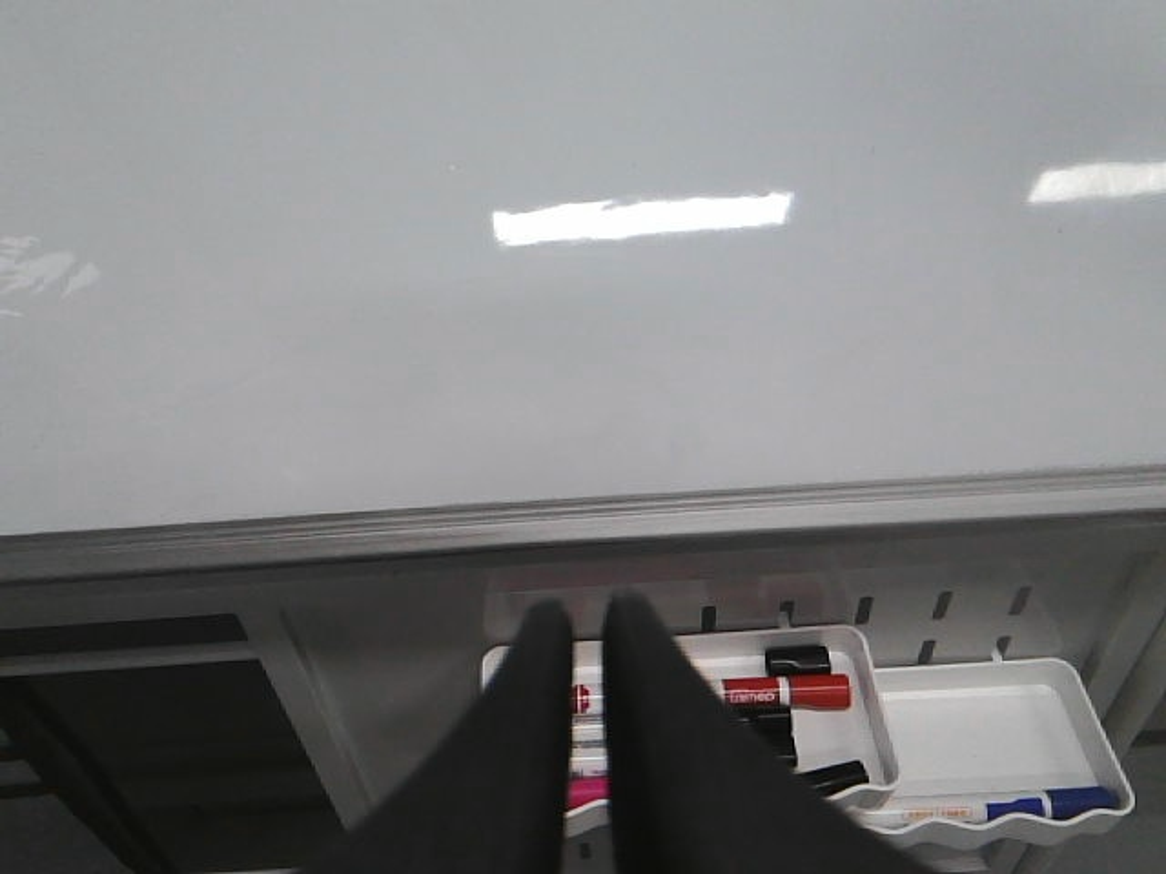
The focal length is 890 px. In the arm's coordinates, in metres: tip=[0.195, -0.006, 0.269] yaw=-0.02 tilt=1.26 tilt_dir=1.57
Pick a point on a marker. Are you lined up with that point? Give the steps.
Marker: at (1046, 802)
Going straight down, the gripper lands at: (595, 660)
Offset right in the picture ≈ 0.198 m
Offset up in the picture ≈ 0.149 m, ignoring height (the point only appears below the landing spot because of the viewpoint)
Picture right, in the arm's axes = (cos(yaw), sin(yaw)) = (cos(-0.02), sin(-0.02)) = (1.000, -0.020)
Picture up, in the arm's axes = (-sin(yaw), cos(yaw)) = (0.020, 1.000)
Move = offset right × picture right + offset up × picture up = 0.198 × (1.000, -0.020) + 0.149 × (0.020, 1.000) = (0.201, 0.145) m
Target = tip + move = (0.195, -0.006) + (0.201, 0.145) = (0.396, 0.139) m
Length of the move = √(0.201² + 0.145²) = 0.248 m
Lined up (within 0.02 m)? 0.248 ≥ 0.02, so no
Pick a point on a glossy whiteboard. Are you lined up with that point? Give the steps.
Glossy whiteboard: at (341, 255)
Going straight down, the gripper lands at: (595, 660)
Offset right in the picture ≈ -0.094 m
Offset up in the picture ≈ 0.230 m
Picture right, in the arm's axes = (cos(yaw), sin(yaw)) = (cos(-0.02), sin(-0.02)) = (1.000, -0.020)
Picture up, in the arm's axes = (-sin(yaw), cos(yaw)) = (0.020, 1.000)
Move = offset right × picture right + offset up × picture up = -0.094 × (1.000, -0.020) + 0.230 × (0.020, 1.000) = (-0.089, 0.232) m
Target = tip + move = (0.195, -0.006) + (-0.089, 0.232) = (0.106, 0.226) m
Length of the move = √((-0.089)² + 0.232²) = 0.248 m
Lined up (within 0.02 m)? 0.248 ≥ 0.02, so no
